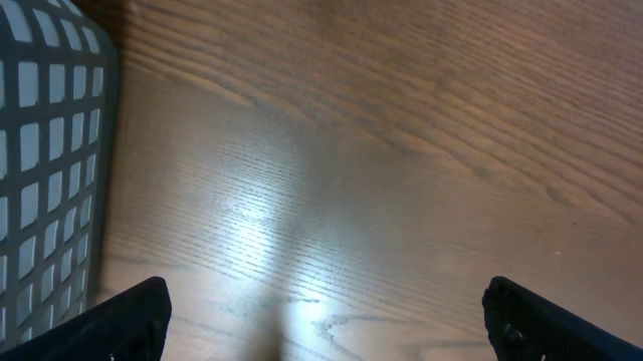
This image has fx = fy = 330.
Please report the distance between the lens and pixel (431, 210).
0.333 meters

Work out how much farther pixel (460, 320) lies from the camera than pixel (131, 196) does.
0.055 meters

Need the farther of pixel (520, 324) and pixel (96, 195) from the camera.
pixel (96, 195)

Camera-to-pixel (563, 282) range?
0.363 meters

How far away does pixel (180, 317) sit from the point where this was shot?
0.364 meters

